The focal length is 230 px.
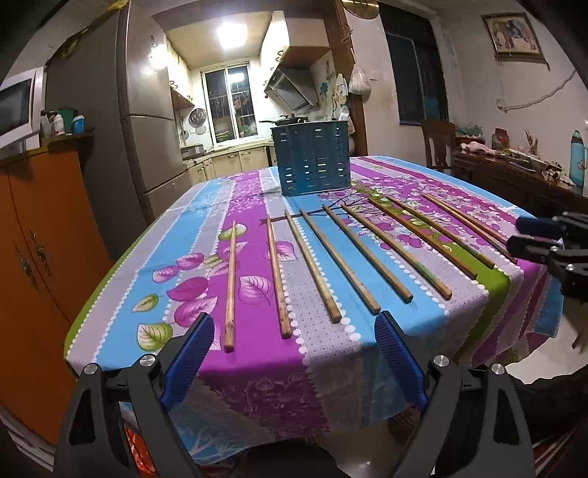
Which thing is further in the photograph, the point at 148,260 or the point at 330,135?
the point at 330,135

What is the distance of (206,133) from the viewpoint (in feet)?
9.913

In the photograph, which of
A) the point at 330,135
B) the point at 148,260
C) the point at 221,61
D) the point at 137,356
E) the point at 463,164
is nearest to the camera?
the point at 137,356

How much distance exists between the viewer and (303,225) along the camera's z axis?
0.315m

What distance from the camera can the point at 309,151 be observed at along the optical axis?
0.400 metres

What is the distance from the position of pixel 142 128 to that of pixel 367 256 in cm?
102.9

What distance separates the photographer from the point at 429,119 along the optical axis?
164.6cm

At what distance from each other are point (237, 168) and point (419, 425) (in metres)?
3.312

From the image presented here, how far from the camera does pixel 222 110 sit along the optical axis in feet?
9.867

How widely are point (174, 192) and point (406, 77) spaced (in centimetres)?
206.3

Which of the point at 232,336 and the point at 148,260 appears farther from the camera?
the point at 148,260

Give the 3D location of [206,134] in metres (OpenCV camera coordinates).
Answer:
(-1.362, -1.827, 3.026)

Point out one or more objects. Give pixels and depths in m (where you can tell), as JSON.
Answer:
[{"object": "flowered tablecloth", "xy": [254, 353], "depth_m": 0.144}, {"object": "cluttered side table", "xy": [512, 169]}, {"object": "blue perforated utensil holder", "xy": [312, 158], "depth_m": 0.407}, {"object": "orange wooden cabinet", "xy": [40, 235]}, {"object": "grey fridge", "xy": [147, 110], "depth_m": 0.738}, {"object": "wooden chair", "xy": [439, 143], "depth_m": 1.615}]

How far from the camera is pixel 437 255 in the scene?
0.209 m

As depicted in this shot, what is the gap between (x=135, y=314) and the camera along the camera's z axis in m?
0.188

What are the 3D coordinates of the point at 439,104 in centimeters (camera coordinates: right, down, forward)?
(150.8, -150.8, 160.5)

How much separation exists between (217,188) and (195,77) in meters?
3.436

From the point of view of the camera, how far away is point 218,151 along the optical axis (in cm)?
292.7
